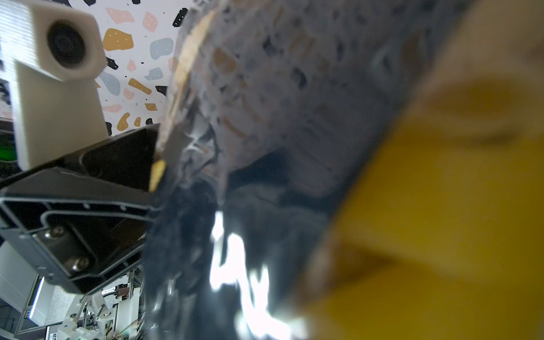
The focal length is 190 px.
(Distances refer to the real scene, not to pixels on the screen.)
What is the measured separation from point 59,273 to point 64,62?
4.21 inches

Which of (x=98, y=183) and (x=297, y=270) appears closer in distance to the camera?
(x=297, y=270)

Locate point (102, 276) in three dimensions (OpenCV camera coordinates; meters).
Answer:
(-0.094, 0.055, 0.105)

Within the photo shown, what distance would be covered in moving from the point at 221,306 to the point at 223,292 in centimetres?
1.6

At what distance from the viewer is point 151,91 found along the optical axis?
19.36 inches

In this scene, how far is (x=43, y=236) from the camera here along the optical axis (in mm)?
91

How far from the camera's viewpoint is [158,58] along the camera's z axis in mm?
443

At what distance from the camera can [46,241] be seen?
3.64 inches

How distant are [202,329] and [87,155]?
121mm

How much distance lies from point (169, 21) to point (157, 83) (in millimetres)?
142

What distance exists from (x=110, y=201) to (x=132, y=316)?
0.921 meters

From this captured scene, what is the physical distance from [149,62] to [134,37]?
5.1 cm

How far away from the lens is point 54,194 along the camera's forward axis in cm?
8.4

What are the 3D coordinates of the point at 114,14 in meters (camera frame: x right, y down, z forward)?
(-0.307, -0.284, 0.366)

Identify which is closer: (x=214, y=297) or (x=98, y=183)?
(x=214, y=297)

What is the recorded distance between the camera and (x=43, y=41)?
9.4 cm

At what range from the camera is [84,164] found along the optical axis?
0.376ft

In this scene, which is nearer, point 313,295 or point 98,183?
point 313,295

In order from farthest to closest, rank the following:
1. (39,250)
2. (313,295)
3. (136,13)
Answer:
1. (136,13)
2. (39,250)
3. (313,295)

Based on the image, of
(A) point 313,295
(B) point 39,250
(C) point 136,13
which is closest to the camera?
(A) point 313,295

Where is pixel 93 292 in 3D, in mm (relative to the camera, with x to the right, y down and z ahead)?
(-101, 64, 107)

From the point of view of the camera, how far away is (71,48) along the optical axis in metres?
0.106

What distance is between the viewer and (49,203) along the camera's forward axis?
0.086m
